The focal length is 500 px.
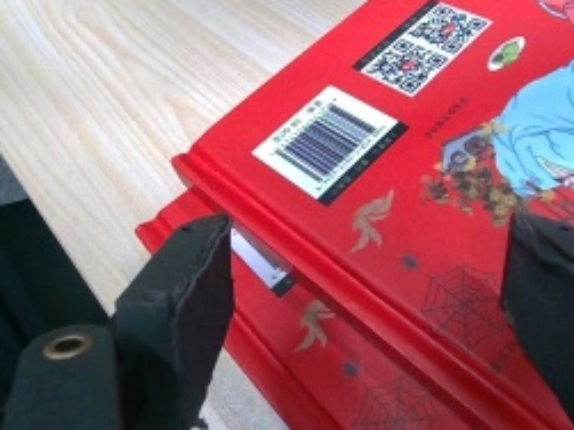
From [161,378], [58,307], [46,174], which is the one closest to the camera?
[161,378]

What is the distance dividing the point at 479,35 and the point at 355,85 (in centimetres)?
4.3

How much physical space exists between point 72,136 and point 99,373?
0.18 m

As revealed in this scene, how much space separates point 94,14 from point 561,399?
0.899 ft

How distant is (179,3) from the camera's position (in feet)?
0.84

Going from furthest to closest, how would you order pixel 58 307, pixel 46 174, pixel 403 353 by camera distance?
1. pixel 58 307
2. pixel 46 174
3. pixel 403 353

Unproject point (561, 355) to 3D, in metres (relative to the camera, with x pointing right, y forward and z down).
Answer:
(0.042, 0.072, 0.021)

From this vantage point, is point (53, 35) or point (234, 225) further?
point (53, 35)

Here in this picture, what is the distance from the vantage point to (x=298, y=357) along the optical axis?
12.1 cm

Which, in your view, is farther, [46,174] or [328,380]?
[46,174]

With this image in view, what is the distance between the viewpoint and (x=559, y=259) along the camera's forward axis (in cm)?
7.3

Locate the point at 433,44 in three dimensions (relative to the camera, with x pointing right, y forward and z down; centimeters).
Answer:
(4.7, 15.5, -5.4)

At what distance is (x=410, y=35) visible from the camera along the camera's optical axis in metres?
0.16

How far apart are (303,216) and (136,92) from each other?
5.15 inches

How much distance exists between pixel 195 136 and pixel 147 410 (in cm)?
14.6

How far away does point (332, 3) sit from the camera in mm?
232

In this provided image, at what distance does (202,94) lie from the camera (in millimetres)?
216

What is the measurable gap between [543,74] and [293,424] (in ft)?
0.38

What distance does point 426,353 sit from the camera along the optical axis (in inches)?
4.15

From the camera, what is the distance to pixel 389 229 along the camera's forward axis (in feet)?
0.40

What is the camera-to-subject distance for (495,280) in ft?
0.35

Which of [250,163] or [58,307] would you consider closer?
[250,163]

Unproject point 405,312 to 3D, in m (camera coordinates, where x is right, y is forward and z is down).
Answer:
(0.027, 0.110, 0.022)
